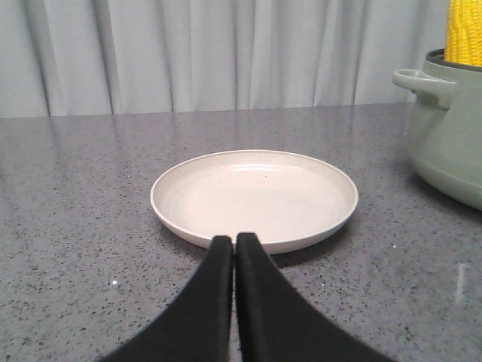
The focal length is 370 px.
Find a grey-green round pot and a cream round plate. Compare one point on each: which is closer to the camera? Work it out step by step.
Grey-green round pot: at (446, 124), depth ≈ 34.3 cm
Cream round plate: at (294, 199), depth ≈ 38.1 cm
Compare the depths: 34.3 < 38.1
Closer to the camera: grey-green round pot
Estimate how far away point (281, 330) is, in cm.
6.7
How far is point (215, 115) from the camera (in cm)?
72.2
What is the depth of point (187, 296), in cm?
8.1
